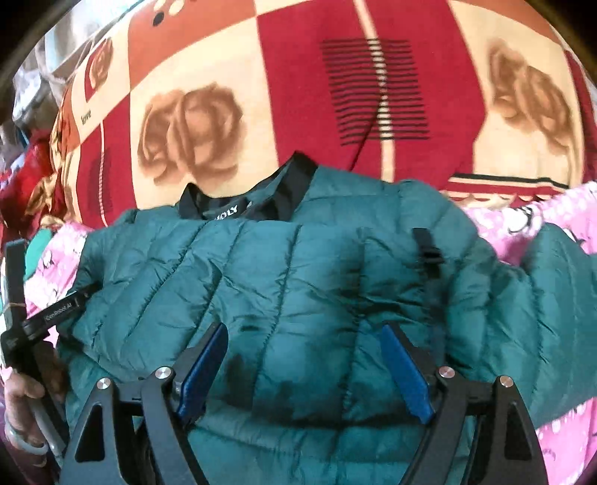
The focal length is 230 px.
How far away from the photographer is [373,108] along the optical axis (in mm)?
198

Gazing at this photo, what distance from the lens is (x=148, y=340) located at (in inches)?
4.81

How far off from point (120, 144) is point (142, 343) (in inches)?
15.34

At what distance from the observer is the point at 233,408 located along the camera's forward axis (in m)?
0.114

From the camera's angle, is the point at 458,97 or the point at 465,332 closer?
the point at 465,332

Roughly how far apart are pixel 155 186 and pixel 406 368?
375 millimetres

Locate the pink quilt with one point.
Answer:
[522, 220]

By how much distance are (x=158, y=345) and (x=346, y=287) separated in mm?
127

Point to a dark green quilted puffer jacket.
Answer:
(299, 284)

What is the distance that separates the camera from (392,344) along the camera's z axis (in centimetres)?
9.7

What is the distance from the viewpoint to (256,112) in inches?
8.84

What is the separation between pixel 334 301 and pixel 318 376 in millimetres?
46

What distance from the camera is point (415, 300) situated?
12.4cm

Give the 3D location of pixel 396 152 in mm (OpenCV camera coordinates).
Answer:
(103, -121, 212)

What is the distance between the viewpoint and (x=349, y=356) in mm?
122

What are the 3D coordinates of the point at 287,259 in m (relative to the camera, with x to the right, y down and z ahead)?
(-0.009, -0.004, 0.159)

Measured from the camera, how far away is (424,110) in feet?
0.609

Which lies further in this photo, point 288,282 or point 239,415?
point 288,282

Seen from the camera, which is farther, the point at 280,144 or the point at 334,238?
the point at 280,144

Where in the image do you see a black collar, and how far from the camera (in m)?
(295, 175), 0.209 m
